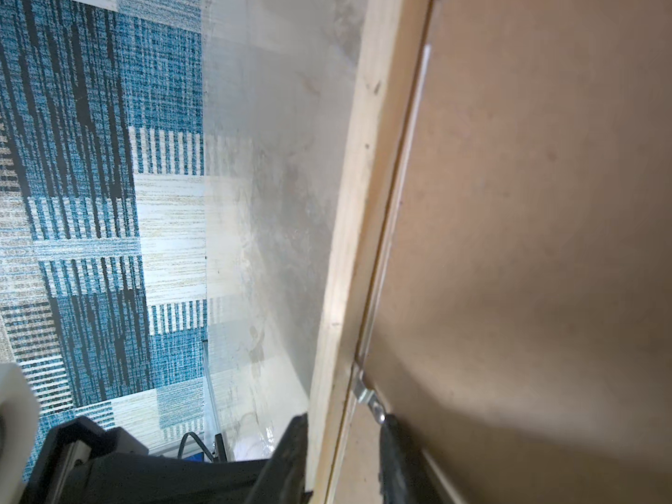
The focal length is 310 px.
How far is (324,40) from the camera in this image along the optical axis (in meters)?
0.14

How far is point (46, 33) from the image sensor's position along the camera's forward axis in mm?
431

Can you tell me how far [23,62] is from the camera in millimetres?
433

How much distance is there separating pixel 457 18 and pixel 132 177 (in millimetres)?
607

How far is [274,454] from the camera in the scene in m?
0.08

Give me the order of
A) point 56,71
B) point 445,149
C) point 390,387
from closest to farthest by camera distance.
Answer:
point 445,149, point 390,387, point 56,71

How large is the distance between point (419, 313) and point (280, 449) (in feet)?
0.16

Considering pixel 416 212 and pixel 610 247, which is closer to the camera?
pixel 610 247

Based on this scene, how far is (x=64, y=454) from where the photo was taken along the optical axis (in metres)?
0.14

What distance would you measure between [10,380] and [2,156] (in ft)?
1.79

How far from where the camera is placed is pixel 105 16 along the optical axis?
45.0cm

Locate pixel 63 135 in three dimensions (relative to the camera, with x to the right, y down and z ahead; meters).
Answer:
(-0.404, -0.161, 0.481)

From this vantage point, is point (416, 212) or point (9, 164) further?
point (9, 164)

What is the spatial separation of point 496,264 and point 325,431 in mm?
96

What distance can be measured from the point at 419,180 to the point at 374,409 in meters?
0.07

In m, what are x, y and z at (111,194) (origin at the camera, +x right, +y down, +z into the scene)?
(-0.375, -0.090, 0.539)

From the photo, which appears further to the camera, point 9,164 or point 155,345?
point 155,345

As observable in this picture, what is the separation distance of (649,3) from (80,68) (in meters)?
0.62

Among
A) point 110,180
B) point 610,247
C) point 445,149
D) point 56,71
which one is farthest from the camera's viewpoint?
point 110,180

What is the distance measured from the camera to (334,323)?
111 mm

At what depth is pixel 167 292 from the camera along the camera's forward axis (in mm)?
654

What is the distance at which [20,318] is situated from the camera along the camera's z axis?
55.6 centimetres

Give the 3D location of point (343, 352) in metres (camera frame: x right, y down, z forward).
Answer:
(0.003, 0.034, 0.112)
